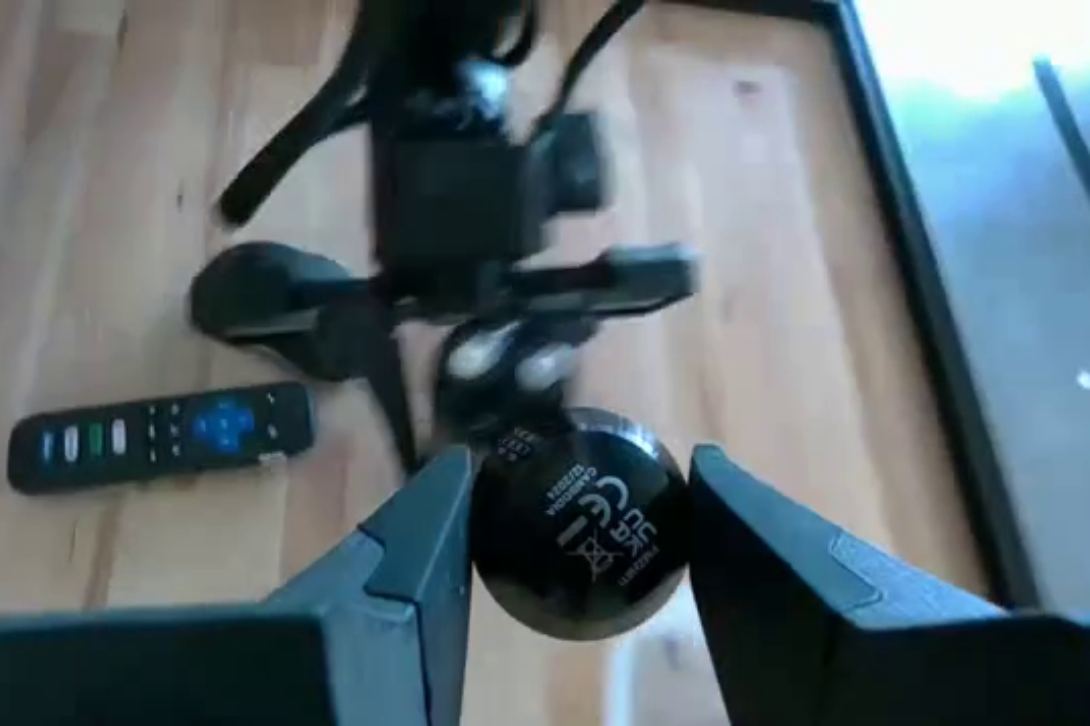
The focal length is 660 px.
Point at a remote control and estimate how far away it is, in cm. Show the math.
Pixel: (234, 428)
Endpoints: (155, 399), (165, 474)
Size in the image = √((165 - 155)² + (474 - 399)²) = 76 px
Real size ≈ 4.0 cm
Distance = focal length · real size / size in the image = 660 · 4.0 / 76 = 34.7 cm
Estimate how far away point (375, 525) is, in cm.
7.6
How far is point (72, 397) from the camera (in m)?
0.34
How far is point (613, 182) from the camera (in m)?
0.47
